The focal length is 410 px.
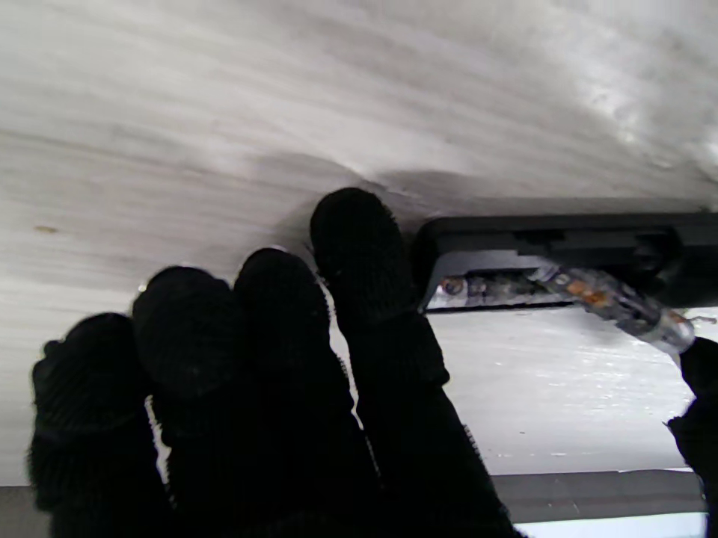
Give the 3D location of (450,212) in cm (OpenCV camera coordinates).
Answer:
(2.1, -1.3, 9.6)

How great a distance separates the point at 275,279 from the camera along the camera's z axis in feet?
0.279

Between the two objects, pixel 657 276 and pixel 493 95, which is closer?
pixel 493 95

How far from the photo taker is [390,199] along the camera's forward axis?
3.57 inches

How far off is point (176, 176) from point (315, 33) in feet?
0.127

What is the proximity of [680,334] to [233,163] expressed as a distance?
4.56 inches

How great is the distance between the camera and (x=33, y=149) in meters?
0.071

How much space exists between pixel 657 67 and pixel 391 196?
51 mm

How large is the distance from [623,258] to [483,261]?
34mm

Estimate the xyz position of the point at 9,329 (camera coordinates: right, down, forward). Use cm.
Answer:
(-10.6, 1.9, 12.0)

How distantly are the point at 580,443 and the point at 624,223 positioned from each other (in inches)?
13.01

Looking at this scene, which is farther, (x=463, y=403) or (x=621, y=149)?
(x=463, y=403)

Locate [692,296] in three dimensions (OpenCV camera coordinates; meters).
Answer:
(0.092, 0.008, 0.115)

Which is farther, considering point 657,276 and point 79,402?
point 657,276

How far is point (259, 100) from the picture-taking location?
0.068 meters

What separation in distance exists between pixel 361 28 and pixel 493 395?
0.200 m

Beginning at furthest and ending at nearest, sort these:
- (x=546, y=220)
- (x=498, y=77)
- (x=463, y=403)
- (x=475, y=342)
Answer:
(x=463, y=403), (x=475, y=342), (x=546, y=220), (x=498, y=77)

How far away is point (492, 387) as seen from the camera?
0.207m

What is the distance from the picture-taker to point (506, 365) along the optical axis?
182 mm

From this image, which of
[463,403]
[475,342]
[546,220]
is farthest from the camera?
[463,403]

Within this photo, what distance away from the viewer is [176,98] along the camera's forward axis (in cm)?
6.6

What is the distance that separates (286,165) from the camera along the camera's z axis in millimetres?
80

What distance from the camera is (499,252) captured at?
89 millimetres
